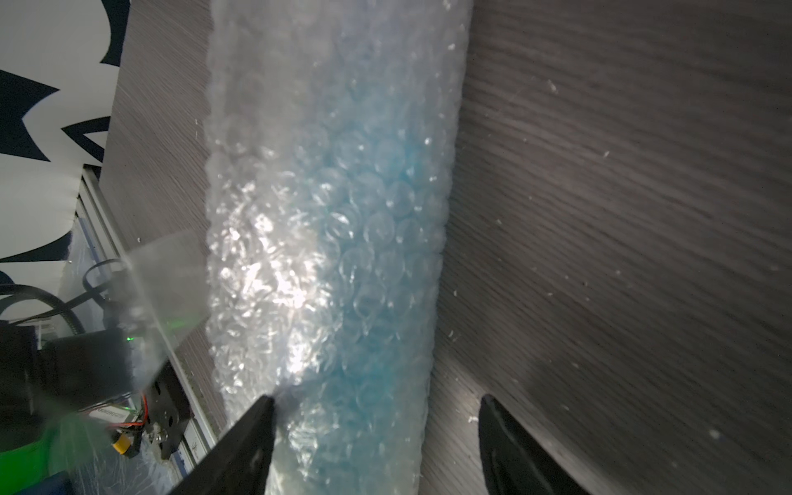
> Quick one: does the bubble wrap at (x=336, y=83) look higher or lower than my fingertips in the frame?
higher
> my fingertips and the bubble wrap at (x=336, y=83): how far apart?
around 94 mm
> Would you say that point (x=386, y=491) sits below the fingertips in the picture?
yes
